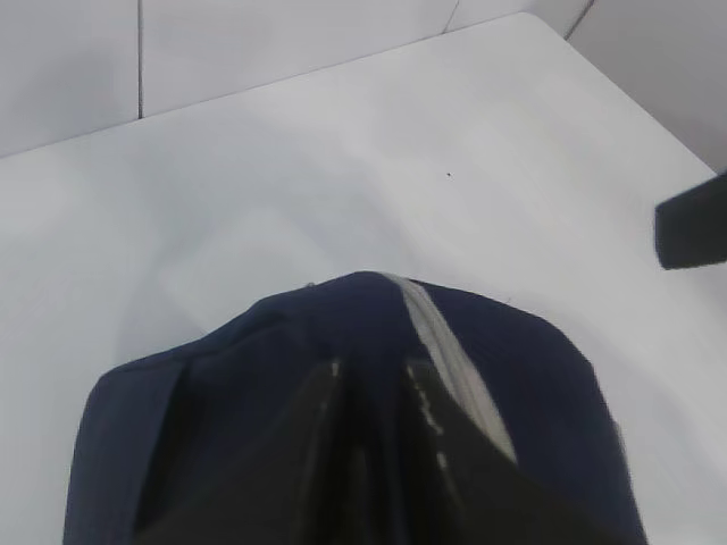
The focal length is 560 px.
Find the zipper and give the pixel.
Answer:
(449, 353)

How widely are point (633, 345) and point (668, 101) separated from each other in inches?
20.51

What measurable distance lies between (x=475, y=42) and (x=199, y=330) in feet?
1.793

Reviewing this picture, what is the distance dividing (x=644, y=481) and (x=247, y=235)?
1.235ft

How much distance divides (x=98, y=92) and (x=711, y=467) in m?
0.589

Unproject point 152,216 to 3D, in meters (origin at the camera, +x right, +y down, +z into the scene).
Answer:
(-0.166, -0.030, 0.442)

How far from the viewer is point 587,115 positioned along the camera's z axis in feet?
2.410

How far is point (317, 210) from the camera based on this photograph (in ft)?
1.633

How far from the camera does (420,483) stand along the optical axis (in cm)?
8.9

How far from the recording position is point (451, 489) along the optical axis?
0.072 metres

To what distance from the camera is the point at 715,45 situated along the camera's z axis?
0.797 m

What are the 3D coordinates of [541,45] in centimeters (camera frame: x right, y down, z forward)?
(25.1, -29.4, 79.4)

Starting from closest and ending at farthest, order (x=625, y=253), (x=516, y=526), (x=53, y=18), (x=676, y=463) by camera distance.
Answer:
(x=516, y=526), (x=53, y=18), (x=676, y=463), (x=625, y=253)

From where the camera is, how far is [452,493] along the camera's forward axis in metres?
0.071

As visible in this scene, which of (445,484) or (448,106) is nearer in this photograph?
(445,484)

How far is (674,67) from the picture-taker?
0.858m

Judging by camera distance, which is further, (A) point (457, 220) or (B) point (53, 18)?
(A) point (457, 220)

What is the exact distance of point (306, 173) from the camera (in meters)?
0.519
